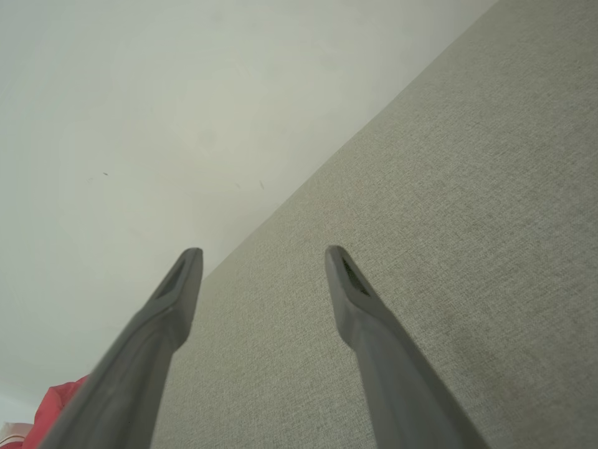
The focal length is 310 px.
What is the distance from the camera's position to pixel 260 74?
529 mm

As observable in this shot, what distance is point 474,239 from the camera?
196 mm

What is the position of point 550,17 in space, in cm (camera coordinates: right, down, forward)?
(22.0, -18.0, 28.4)

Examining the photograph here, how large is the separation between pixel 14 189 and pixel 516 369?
826 millimetres

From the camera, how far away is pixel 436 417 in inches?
2.18

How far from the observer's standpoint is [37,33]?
46.3 cm

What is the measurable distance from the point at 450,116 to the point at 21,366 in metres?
1.252

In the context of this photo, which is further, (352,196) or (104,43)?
(104,43)

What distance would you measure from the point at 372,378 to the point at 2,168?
0.789m

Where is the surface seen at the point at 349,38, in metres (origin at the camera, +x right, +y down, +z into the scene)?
(0.079, -0.296, 0.515)

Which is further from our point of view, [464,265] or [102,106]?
[102,106]

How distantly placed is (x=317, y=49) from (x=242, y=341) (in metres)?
0.466

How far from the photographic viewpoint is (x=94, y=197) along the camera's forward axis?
604 millimetres

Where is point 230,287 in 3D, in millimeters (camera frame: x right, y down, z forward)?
(-93, 86, 406)

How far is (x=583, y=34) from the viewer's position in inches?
9.42

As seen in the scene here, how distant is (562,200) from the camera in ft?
0.575

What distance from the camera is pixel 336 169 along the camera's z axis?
39.8 cm

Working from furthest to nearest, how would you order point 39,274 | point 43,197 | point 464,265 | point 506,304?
point 39,274, point 43,197, point 464,265, point 506,304

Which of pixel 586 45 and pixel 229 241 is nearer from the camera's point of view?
pixel 586 45

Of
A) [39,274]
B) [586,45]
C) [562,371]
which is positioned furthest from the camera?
[39,274]

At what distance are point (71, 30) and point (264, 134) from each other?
0.346 meters

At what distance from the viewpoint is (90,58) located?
489 millimetres

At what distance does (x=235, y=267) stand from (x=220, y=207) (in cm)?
22.4
